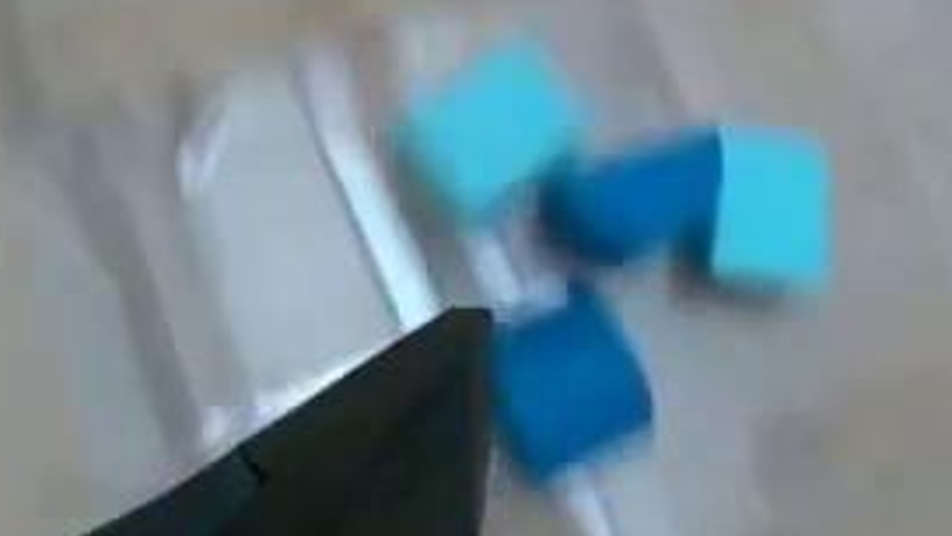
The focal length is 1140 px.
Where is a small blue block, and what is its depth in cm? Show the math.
Location: (565, 362)
Opposite edges: (529, 316), (598, 454)
Apparent size = sqrt((598 - 529)^2 + (454 - 316)^2) = 154 px
Real size: about 3.3 cm
Distance from the camera = focal length * real size / apparent size = 1140 * 3.3 / 154 = 24.4 cm
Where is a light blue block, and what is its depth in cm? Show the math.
Location: (775, 197)
Opposite edges: (768, 131), (768, 289)
Apparent size = 289 - 131 = 158 px
Real size: about 3.7 cm
Distance from the camera = focal length * real size / apparent size = 1140 * 3.7 / 158 = 26.7 cm
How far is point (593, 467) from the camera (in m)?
0.261
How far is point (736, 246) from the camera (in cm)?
26.2
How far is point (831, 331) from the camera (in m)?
0.285
